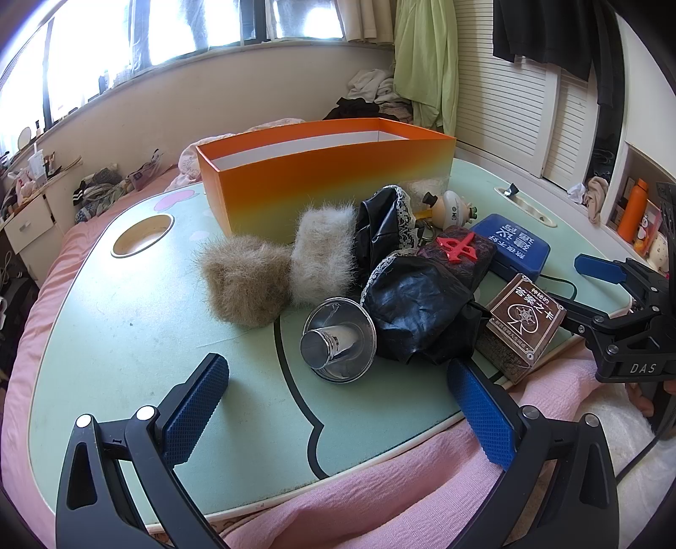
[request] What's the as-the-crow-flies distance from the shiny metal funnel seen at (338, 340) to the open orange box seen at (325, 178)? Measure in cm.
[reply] 11.6 centimeters.
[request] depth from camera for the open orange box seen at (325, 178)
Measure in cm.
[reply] 16.8 centimeters.
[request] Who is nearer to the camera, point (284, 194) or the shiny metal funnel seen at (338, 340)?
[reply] The shiny metal funnel seen at (338, 340).
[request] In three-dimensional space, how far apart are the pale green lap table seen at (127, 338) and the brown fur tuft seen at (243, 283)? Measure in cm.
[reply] 10.0 centimeters.
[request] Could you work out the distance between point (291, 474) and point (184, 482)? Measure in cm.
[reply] 5.0 centimeters.
